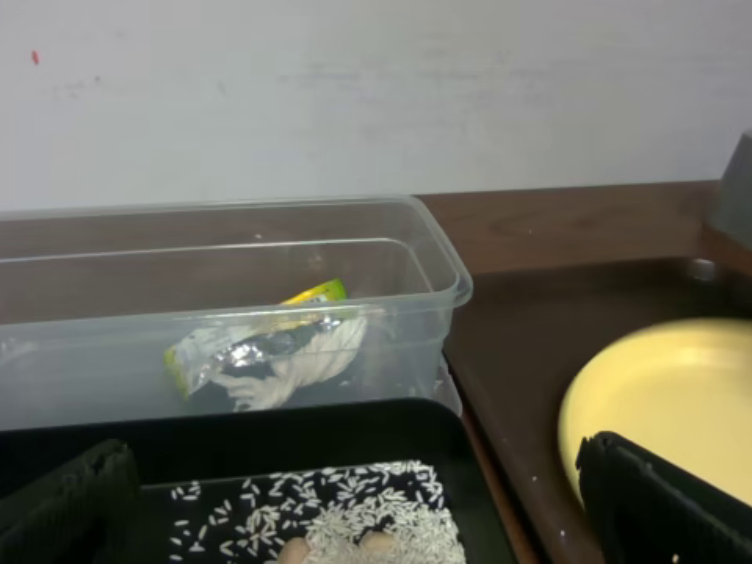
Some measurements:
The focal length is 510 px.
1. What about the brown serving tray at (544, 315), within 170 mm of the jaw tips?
nope
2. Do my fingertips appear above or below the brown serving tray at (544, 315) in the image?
below
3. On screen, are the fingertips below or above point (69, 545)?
above
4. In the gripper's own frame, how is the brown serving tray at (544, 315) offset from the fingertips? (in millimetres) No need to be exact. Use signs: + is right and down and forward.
151, 130, 283
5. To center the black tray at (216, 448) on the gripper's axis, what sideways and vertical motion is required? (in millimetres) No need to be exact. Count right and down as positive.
-71, 121
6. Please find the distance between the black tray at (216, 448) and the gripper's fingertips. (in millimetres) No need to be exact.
190
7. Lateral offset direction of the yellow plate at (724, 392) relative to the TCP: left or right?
right
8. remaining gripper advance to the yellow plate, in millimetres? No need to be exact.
191
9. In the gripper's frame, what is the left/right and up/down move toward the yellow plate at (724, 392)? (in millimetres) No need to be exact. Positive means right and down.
239, 134
